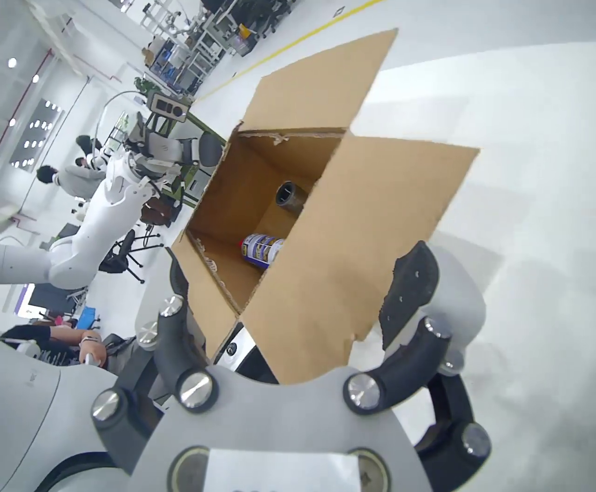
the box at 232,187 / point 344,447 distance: 19.6 inches.
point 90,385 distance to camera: 15.2 inches.
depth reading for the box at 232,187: 19.5 inches.
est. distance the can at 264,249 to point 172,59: 228.6 inches.
